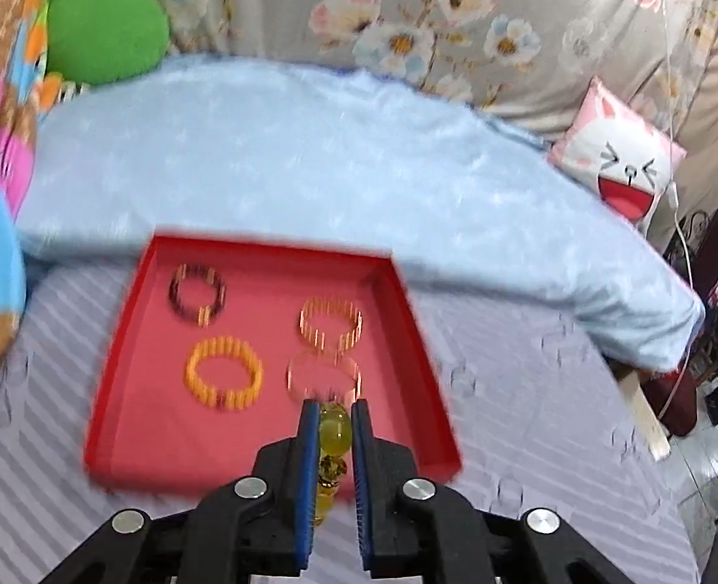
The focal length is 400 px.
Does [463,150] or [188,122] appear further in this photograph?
[463,150]

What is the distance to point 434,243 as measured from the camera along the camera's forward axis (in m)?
0.47

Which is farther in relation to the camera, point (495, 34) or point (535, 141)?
point (535, 141)

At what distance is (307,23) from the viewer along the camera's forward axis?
87.0 cm

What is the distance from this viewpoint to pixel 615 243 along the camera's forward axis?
73.4 centimetres

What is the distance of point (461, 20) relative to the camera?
34.98 inches

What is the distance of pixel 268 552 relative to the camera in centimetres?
6.3

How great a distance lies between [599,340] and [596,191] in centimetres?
61.0

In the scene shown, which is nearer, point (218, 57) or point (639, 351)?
point (639, 351)

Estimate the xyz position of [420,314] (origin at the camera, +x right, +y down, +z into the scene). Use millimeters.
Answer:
(64, 23, 419)

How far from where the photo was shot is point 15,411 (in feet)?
0.69

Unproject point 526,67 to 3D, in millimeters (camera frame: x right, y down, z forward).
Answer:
(504, -665, 986)

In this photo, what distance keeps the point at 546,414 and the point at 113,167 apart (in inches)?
22.40

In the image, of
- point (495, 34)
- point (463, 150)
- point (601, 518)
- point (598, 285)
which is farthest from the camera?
point (495, 34)

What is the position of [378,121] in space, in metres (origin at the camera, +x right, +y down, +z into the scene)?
(0.045, -0.365, 0.811)

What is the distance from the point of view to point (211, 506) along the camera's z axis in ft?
0.23

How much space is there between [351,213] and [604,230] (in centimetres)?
63.5

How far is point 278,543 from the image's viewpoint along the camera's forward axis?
0.212 ft

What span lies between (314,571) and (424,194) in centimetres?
50.3

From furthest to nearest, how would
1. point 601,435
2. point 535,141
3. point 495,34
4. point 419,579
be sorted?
1. point 535,141
2. point 495,34
3. point 601,435
4. point 419,579

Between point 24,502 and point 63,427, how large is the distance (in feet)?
0.22

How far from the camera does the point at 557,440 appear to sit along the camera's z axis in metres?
0.34

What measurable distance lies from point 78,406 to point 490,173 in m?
0.78
